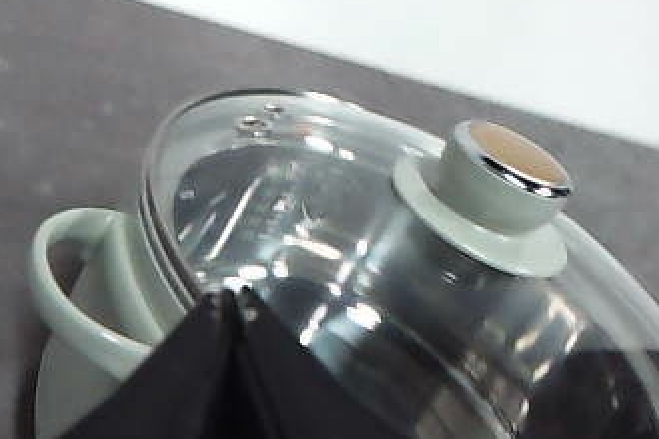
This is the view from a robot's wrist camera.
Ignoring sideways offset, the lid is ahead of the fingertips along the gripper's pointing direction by 17.8 cm.
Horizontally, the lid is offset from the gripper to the right.
